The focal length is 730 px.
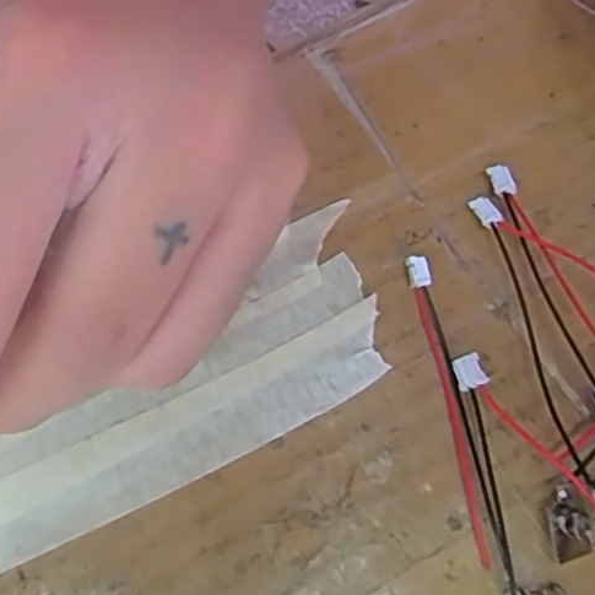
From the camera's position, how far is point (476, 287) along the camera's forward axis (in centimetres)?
17.9

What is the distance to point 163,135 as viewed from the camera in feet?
0.366

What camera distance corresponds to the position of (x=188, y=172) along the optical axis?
0.114 m

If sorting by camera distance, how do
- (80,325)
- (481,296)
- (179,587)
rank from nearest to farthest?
1. (80,325)
2. (179,587)
3. (481,296)

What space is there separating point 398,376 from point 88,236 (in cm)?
8.2

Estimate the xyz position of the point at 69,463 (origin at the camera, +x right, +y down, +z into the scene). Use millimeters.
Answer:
(-50, 35, 159)

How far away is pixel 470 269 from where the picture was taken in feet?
0.589

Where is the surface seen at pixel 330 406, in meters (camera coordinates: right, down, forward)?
(0.006, 0.023, 0.168)

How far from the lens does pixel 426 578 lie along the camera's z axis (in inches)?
6.34

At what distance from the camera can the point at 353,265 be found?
0.177 meters

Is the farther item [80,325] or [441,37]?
[441,37]

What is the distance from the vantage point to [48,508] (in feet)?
0.513

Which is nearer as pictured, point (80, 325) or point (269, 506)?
point (80, 325)

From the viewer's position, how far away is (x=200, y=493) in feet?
0.527

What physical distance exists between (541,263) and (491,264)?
1.1 cm

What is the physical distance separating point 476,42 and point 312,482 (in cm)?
12.2

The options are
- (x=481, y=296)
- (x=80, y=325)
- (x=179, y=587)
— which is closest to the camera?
(x=80, y=325)

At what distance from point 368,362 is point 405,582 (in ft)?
0.142

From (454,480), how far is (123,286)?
85mm

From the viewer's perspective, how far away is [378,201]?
0.182m

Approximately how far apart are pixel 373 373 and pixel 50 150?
0.092 metres

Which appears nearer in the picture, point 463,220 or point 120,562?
point 120,562

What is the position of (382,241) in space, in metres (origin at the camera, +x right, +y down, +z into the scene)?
(0.020, -0.014, 0.179)
